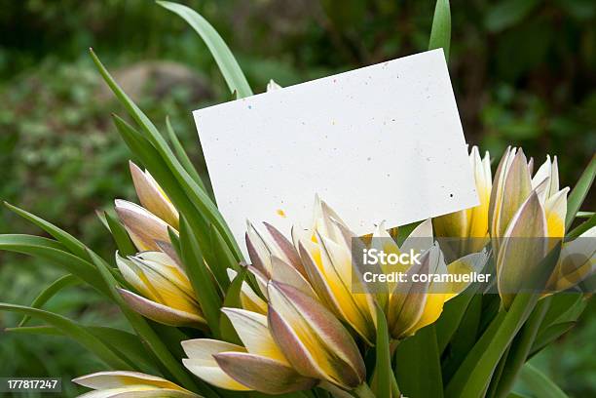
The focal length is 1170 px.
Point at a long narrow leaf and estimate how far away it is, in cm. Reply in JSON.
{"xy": [170, 161], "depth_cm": 39.0}
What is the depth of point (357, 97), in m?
0.397
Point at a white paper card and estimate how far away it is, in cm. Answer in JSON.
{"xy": [342, 149], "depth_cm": 39.5}
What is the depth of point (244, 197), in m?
0.394
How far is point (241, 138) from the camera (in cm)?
39.5
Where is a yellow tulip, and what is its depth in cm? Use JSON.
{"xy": [525, 220], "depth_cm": 35.0}
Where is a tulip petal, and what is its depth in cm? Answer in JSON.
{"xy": [521, 249], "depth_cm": 35.3}
